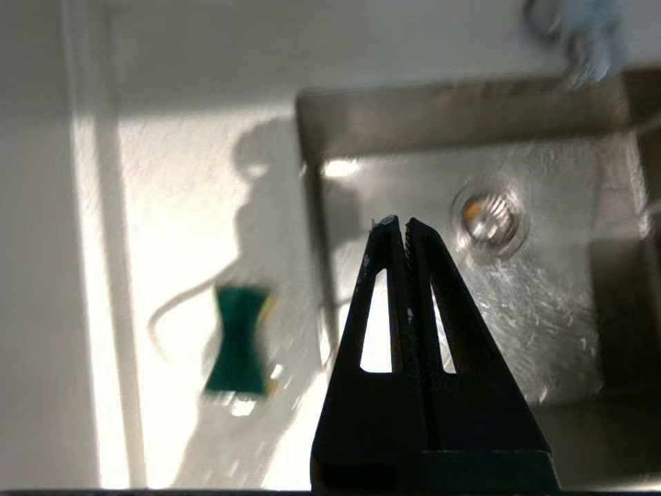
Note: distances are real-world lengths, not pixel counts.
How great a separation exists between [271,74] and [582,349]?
0.496 m

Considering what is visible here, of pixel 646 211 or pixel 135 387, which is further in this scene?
pixel 646 211

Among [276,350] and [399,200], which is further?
[399,200]

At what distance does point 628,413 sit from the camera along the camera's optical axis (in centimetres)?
50.2

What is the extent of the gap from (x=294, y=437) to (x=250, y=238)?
17.8cm

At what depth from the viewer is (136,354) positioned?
0.398 m

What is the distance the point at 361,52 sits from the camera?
0.454 metres

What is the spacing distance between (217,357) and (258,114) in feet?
0.747

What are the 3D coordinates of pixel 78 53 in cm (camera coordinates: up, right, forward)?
(18.1, -23.3, 43.9)

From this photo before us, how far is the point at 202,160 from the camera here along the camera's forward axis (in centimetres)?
42.9

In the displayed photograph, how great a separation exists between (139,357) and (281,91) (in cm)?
27.5

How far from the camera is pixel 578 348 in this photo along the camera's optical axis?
1.814ft

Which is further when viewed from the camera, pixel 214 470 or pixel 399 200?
pixel 399 200

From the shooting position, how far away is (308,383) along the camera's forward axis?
0.396m

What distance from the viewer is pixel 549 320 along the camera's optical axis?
55.3 centimetres

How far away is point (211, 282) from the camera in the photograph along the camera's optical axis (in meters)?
0.411

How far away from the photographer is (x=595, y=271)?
0.569 m

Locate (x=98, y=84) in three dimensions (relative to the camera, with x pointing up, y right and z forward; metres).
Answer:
(0.151, -0.214, 0.436)

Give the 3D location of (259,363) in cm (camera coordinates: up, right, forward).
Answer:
(-10.1, -6.1, 39.7)

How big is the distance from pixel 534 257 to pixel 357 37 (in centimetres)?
34.2

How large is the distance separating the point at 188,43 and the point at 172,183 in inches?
5.56
